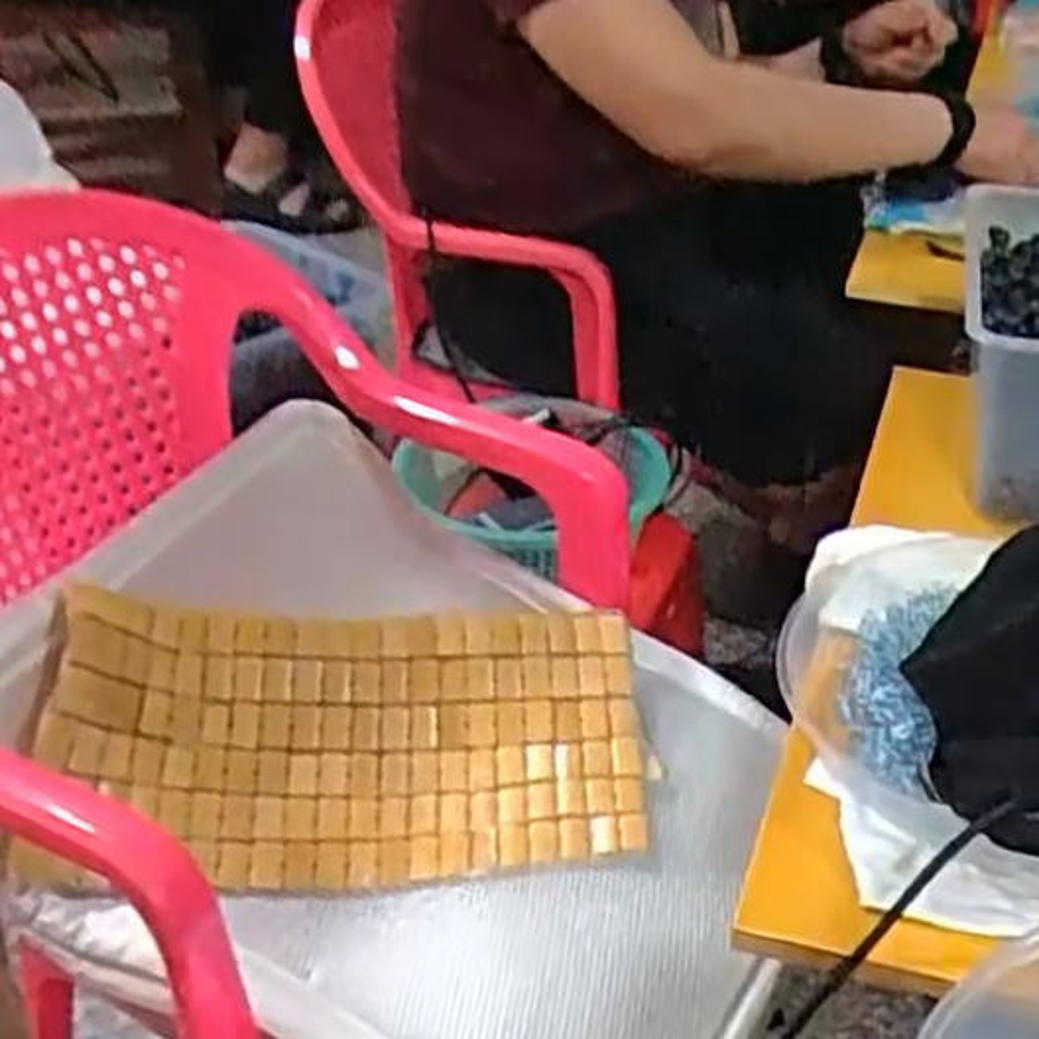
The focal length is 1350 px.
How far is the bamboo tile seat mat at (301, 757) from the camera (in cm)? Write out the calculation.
Edges: (31, 729), (647, 765)
Actual size ≈ 38.7 cm
Size in pixels = √((647 - 31)² + (765 - 729)²) = 617 px
Distance from the camera = focal length · actual size / size in pixels = 1350 · 38.7 / 617 = 84.7 cm
